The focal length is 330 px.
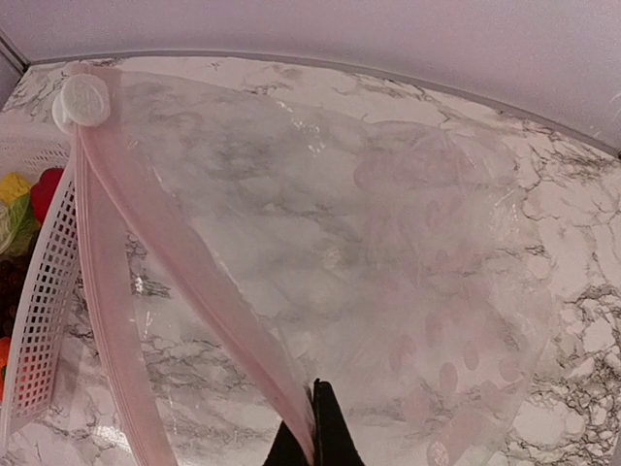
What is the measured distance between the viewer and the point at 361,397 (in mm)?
277

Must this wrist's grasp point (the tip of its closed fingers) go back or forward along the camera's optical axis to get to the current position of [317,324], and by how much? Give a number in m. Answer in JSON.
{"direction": "forward", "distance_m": 0.208}

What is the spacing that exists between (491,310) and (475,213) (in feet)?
0.340

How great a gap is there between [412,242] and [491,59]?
0.824 ft

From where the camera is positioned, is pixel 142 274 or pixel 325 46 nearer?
pixel 142 274

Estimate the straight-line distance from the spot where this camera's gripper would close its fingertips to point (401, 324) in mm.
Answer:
225

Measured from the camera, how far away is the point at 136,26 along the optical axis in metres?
0.410

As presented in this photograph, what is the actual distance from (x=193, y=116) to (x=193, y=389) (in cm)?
31.4

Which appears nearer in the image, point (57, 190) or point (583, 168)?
point (57, 190)

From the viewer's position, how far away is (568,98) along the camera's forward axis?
322 mm

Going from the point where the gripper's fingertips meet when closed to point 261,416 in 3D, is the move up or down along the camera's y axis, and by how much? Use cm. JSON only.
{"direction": "down", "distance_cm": 12.1}

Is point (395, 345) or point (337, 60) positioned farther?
point (337, 60)

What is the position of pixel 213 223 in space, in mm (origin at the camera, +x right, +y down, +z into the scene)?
(-92, -7, 340)

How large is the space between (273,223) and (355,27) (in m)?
0.259

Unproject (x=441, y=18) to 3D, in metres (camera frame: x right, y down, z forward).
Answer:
(0.156, -0.237, 0.302)

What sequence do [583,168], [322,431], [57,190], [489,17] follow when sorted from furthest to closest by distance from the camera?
1. [583,168]
2. [489,17]
3. [57,190]
4. [322,431]

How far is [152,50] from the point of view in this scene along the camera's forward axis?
0.449 m

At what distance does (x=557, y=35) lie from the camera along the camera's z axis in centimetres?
25.3

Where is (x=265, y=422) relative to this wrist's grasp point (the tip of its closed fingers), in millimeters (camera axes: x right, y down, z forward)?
(-36, 127, 181)

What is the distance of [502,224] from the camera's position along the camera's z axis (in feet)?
1.045

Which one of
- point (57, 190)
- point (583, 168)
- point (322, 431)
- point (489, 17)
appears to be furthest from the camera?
point (583, 168)

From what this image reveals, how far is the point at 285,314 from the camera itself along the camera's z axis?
0.307 meters

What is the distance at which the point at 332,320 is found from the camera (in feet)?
0.990

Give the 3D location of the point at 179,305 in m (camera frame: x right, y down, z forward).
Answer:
(-0.123, 0.075, 0.315)

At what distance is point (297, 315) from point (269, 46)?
353mm

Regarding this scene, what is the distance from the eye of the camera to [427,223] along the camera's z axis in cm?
32.5

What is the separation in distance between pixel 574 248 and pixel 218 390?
1.381 ft
